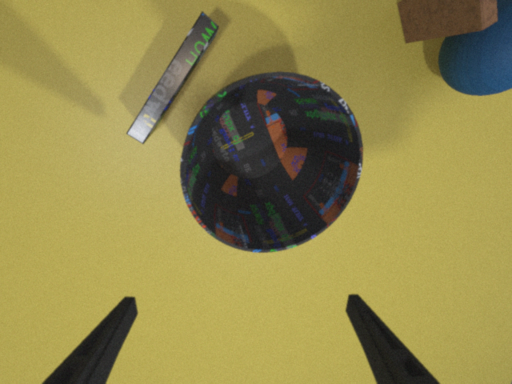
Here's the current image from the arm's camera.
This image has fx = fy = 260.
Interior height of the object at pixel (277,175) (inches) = 2.7
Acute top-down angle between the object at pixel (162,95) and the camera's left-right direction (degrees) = 52
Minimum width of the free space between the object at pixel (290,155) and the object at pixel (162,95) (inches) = 0.6
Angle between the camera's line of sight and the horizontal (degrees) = 64
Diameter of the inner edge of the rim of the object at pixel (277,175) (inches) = 3.3
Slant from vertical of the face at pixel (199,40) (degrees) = 90
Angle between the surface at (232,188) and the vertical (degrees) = 23
